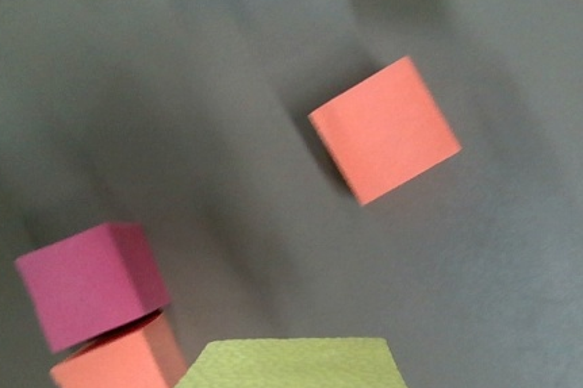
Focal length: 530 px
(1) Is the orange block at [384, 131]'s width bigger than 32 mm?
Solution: Yes
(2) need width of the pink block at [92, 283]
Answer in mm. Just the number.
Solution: 78
